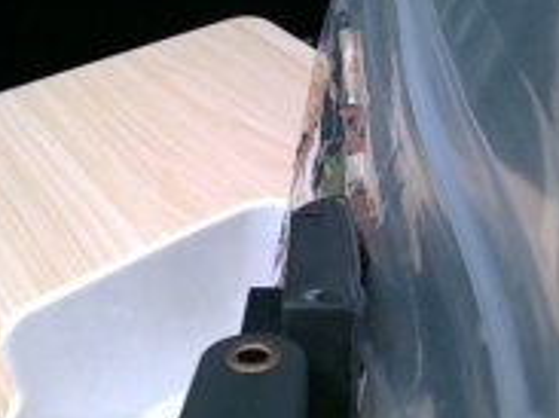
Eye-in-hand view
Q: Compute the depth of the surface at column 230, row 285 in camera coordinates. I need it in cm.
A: 28.6
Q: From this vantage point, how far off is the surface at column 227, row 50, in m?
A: 0.557
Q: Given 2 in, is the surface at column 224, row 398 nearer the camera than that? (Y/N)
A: N
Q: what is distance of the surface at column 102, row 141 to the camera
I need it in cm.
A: 46.0
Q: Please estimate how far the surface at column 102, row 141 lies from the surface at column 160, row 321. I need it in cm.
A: 22.2
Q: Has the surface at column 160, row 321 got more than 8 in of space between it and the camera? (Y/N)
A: Y
